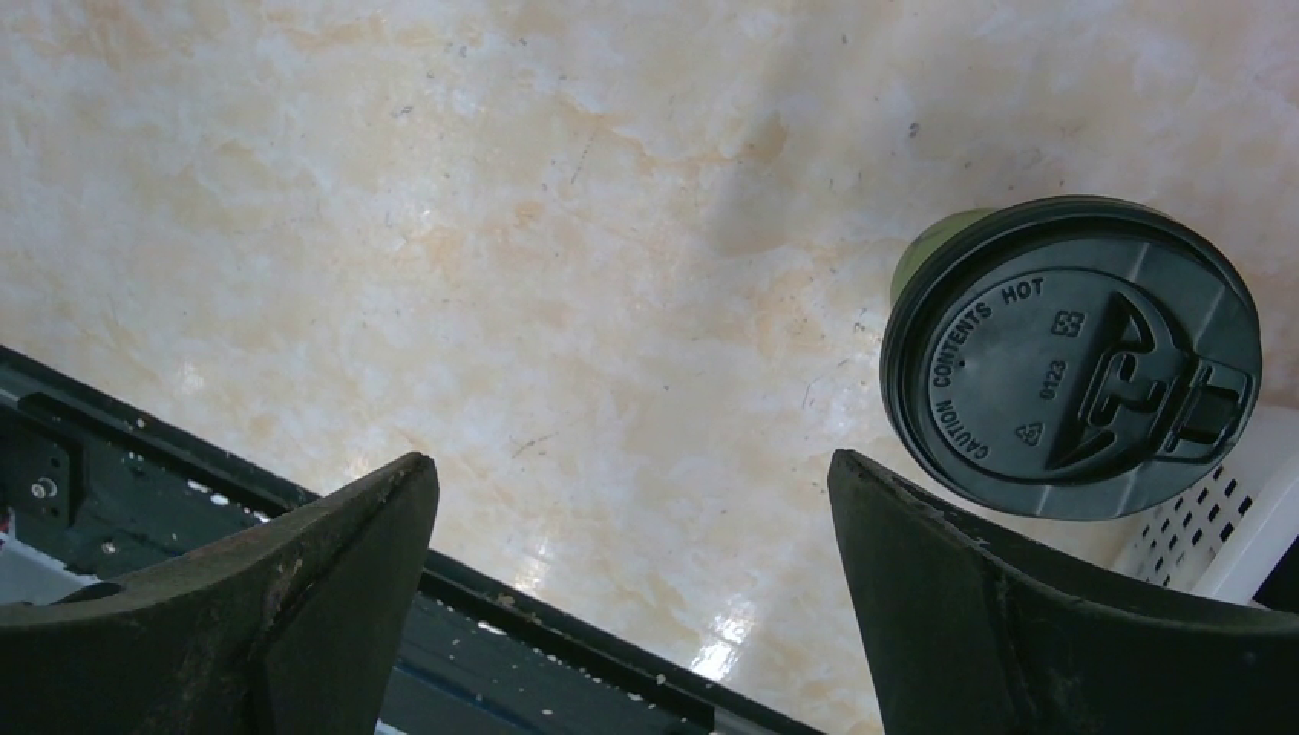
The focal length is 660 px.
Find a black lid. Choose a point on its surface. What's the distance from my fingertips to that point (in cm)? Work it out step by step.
Where the fingertips would meet: at (632, 464), depth ≈ 14.9 cm
Black lid: at (1071, 366), depth ≈ 17.0 cm
Ahead = object depth - fingertip depth = 17.0 - 14.9 = 2.1 cm
Right of the fingertips ≈ 11.3 cm
Down from the fingertips ≈ -2.2 cm
Straight-line distance = √(ahead² + right² + down²) = √(2.1² + 11.3² + (-2.2)²) = 11.7 cm
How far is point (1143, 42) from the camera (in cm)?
23.7
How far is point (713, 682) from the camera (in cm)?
38.0
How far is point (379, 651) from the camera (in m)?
0.116
